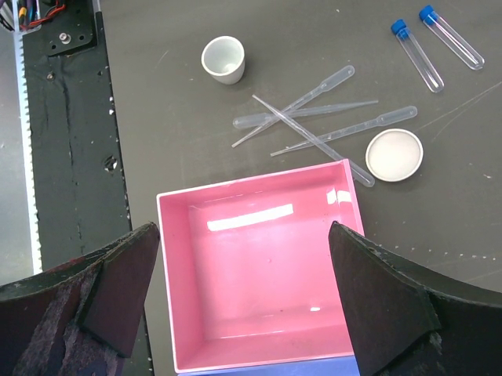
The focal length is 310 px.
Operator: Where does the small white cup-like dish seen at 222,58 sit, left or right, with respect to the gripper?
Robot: Hmm, left.
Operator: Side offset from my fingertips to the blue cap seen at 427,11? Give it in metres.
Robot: Estimate: 0.191 m right.
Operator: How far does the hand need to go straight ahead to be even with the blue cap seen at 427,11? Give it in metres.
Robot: Approx. 0.269 m.
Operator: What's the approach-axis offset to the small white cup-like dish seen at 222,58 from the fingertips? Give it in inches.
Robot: About 9.9 in along the axis.
